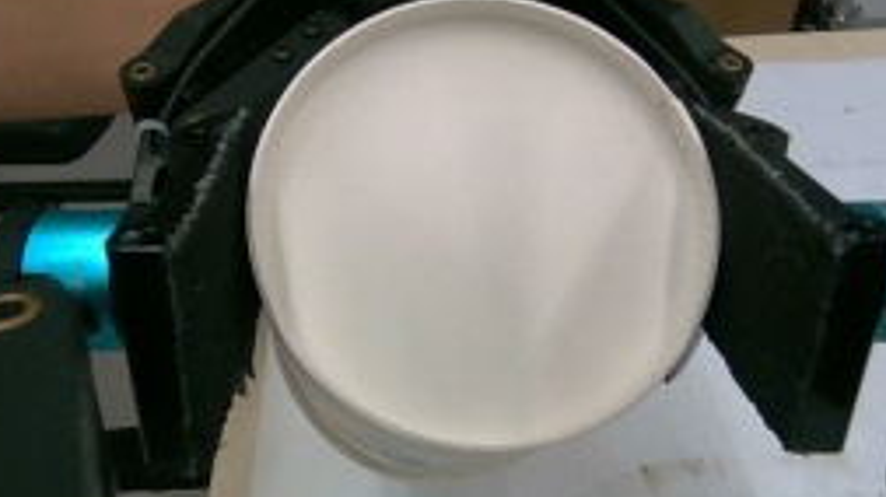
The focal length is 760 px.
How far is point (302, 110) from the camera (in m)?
0.095
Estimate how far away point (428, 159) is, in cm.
9.3
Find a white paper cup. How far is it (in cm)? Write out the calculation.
Location: (485, 215)
Edge pixels: (260, 289), (705, 162)
Apparent span = √((705 - 260)² + (289 - 162)²) = 463 px
Actual span ≈ 5.6 cm
Depth = focal length × actual span / apparent span = 760 × 5.6 / 463 = 9.2 cm
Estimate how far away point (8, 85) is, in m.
0.353
